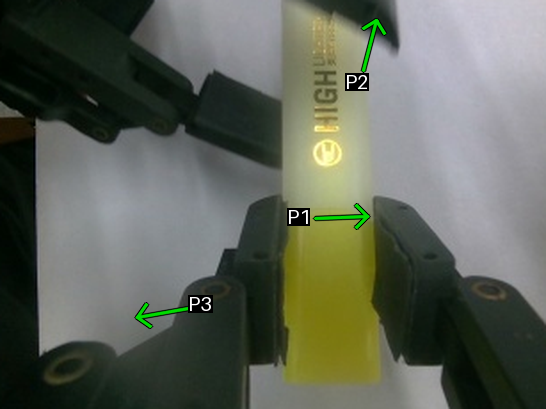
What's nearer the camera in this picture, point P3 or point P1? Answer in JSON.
{"result": "point P1"}
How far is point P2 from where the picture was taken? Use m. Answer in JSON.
{"result_m": 0.070}
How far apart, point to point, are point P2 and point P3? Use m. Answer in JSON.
{"result_m": 0.133}
